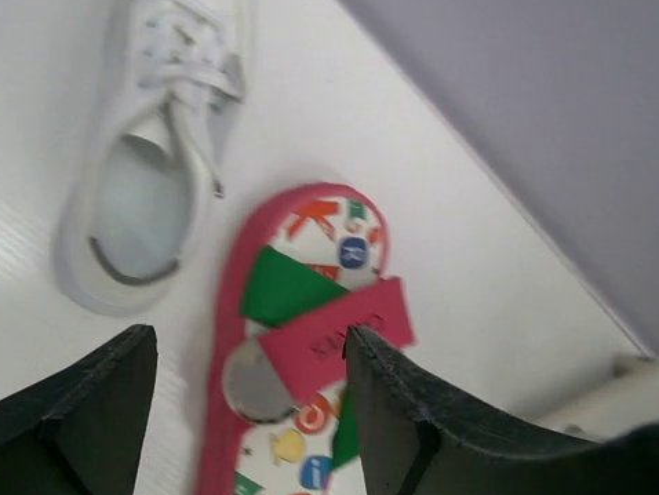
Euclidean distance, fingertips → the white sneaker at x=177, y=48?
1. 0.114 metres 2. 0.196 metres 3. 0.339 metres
2. 0.196 metres
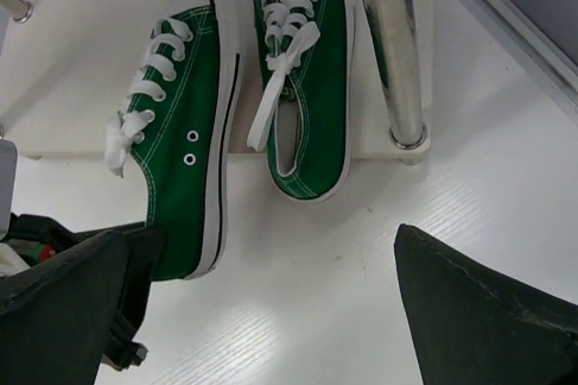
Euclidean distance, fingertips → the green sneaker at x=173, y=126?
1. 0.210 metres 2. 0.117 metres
1. 0.210 metres
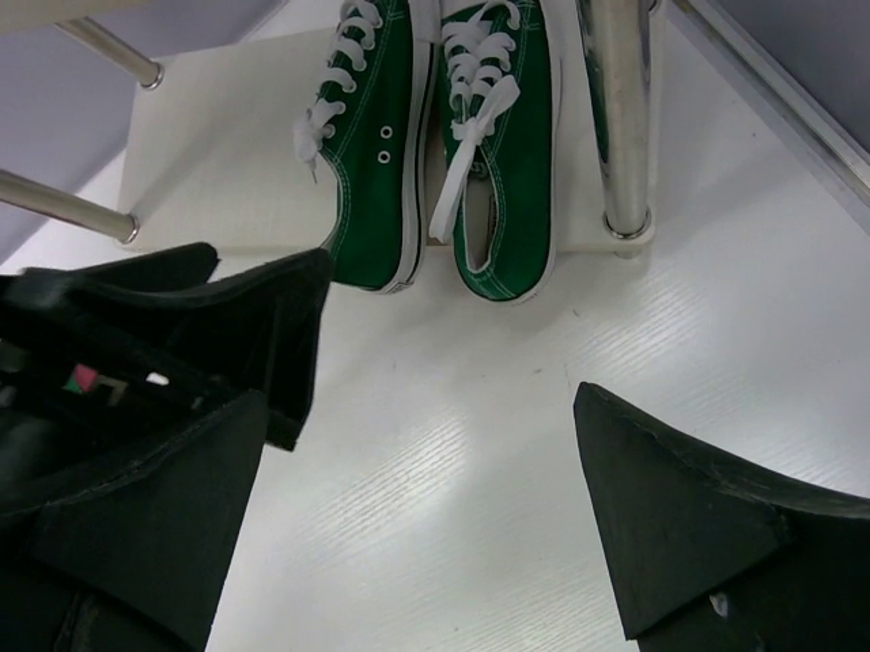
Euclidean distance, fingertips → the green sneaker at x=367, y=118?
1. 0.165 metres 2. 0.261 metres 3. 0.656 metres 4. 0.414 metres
2. 0.261 metres
